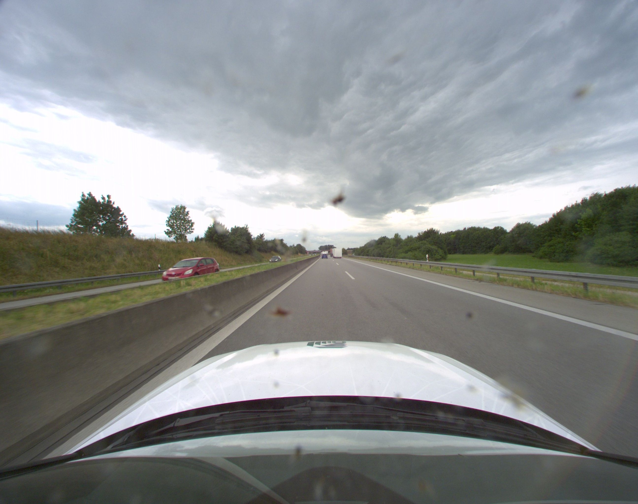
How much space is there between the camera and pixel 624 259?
111 ft

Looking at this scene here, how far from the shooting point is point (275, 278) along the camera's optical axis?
11.7 m

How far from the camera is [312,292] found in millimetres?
9146

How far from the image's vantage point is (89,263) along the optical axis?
22.0 metres

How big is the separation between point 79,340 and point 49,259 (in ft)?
80.3

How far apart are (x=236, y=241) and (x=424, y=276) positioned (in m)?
54.1

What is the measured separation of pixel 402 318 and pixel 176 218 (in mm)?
53262

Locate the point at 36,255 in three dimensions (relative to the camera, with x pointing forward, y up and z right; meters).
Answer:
(18.44, -0.39, -22.21)

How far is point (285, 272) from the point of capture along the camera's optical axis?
14.8 m

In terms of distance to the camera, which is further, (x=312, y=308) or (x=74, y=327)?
(x=312, y=308)

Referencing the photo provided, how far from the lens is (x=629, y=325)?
4.68 metres

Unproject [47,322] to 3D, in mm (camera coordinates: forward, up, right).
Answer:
(2767, -829, -3196)

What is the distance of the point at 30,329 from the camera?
249cm

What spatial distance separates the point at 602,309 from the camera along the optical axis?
19.2ft

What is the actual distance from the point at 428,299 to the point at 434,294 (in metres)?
1.10

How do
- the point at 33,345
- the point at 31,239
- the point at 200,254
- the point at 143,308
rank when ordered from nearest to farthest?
the point at 33,345, the point at 143,308, the point at 31,239, the point at 200,254

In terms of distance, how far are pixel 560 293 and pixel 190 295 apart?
11.1 m

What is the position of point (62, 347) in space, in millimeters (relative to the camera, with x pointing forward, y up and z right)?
(2376, -947, -2597)

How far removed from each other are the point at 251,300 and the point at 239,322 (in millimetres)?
2299

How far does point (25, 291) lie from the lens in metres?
14.9

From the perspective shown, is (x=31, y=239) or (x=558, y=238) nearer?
(x=31, y=239)

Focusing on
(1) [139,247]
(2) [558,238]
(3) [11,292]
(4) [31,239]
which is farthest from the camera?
(2) [558,238]

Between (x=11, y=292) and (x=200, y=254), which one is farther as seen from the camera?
(x=200, y=254)
